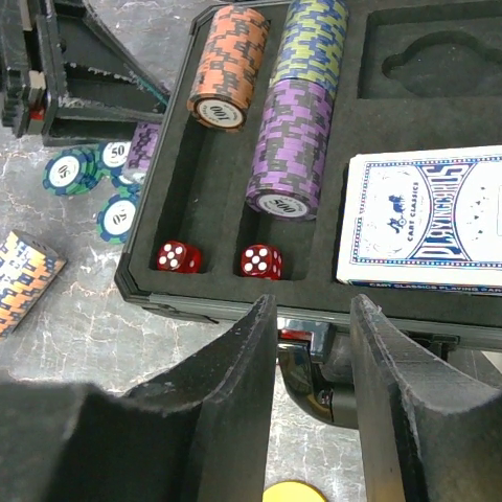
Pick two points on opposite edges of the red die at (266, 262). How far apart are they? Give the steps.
True size: about 2.1 cm
Opposite edges: (241, 262), (281, 262)
Apparent size = 281 - 241 = 40 px
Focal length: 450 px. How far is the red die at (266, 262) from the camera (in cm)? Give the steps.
Depth = focal length * true size / apparent size = 450 * 2.1 / 40 = 23.6 cm
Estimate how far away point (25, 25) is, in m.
0.24
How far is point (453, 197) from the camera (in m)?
0.20
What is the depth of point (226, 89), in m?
0.26
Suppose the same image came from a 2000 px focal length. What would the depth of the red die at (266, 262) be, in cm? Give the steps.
Depth = focal length * true size / apparent size = 2000 * 2.1 / 40 = 105.0 cm
